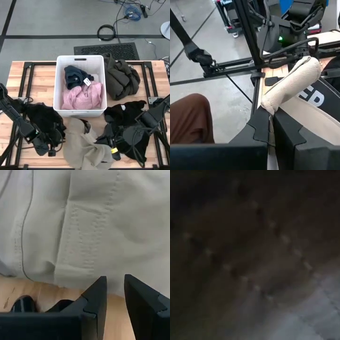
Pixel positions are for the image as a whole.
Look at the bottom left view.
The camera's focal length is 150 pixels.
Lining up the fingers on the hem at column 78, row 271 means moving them 1in to the left and 0in up.
